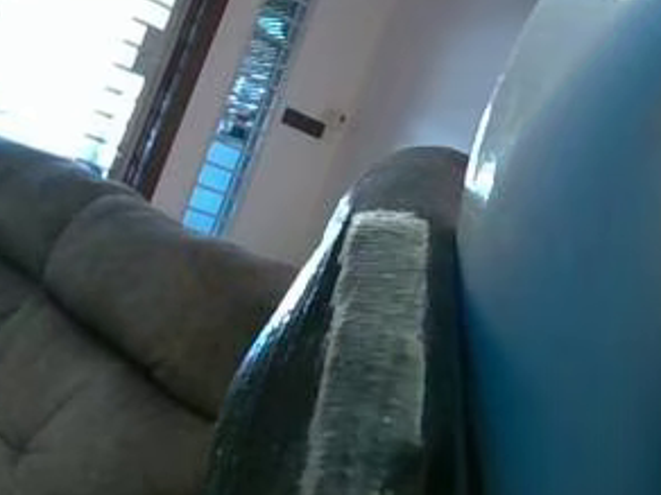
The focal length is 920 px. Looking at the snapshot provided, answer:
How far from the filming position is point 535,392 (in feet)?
0.220

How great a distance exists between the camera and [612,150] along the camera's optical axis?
2.38 inches

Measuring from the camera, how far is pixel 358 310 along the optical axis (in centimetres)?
6.6

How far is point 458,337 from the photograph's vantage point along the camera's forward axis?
67 mm

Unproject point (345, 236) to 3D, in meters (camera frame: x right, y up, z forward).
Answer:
(0.001, 0.001, 0.075)

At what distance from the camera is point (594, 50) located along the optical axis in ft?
0.197

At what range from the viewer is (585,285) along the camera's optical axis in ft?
0.209

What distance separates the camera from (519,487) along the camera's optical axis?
2.76 inches

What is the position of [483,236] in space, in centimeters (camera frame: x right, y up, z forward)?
(1.1, 0.1, 6.7)

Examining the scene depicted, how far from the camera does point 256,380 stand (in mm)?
66

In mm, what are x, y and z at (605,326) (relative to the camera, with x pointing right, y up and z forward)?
(20, -6, 64)

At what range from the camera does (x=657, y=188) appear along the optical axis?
0.061 meters
